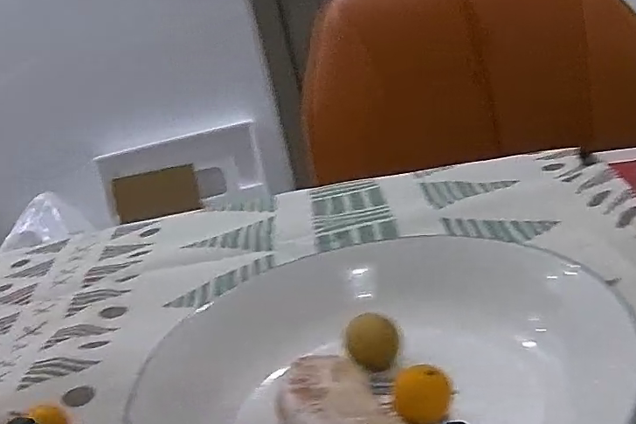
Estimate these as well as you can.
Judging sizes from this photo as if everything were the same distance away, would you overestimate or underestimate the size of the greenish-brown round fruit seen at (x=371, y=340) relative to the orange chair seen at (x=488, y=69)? overestimate
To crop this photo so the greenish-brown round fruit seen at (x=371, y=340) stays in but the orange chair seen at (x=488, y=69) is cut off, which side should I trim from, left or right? right
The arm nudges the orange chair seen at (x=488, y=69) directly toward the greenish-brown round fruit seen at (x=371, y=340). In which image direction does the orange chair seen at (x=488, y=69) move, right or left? left
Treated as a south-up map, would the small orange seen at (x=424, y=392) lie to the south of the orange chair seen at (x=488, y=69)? no
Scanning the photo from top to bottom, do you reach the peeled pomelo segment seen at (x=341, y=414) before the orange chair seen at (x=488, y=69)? no
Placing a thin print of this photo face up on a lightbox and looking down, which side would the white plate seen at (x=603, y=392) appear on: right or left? right
